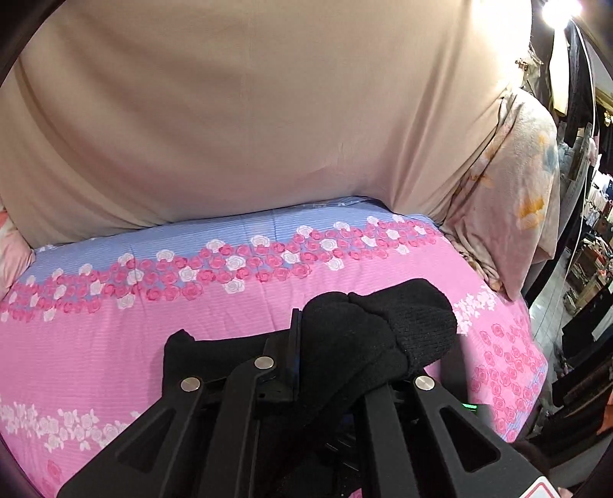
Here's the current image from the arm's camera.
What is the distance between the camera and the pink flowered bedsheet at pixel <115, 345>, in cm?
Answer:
About 25.5cm
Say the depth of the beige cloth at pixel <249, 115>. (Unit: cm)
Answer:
About 30.2cm
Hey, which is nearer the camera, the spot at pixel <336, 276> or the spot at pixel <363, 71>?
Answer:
The spot at pixel <363, 71>
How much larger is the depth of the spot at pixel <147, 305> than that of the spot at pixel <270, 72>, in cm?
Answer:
About 6.6cm
